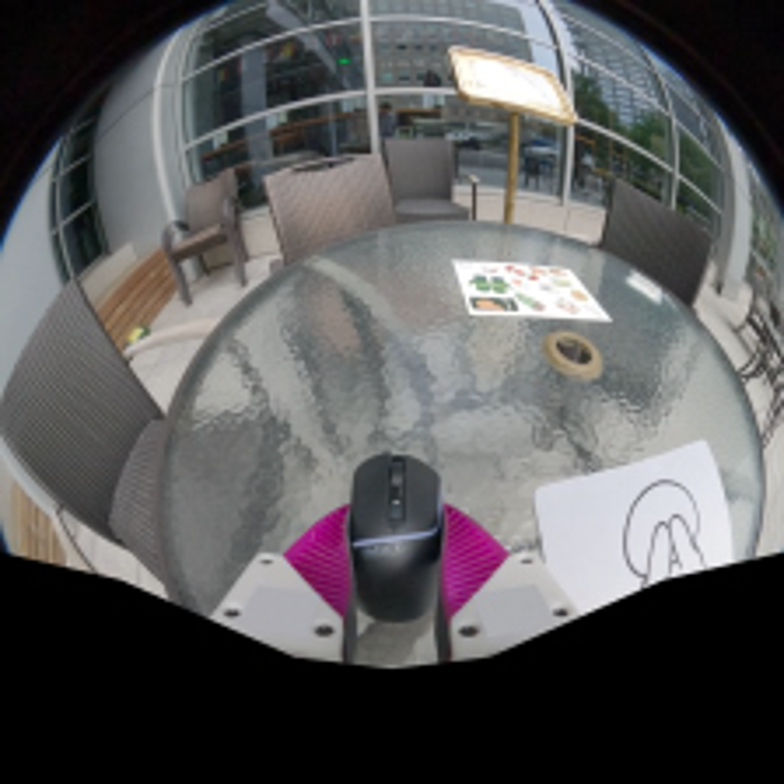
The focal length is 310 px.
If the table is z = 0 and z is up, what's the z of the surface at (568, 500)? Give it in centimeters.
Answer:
0.0
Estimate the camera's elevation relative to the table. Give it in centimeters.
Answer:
21.3
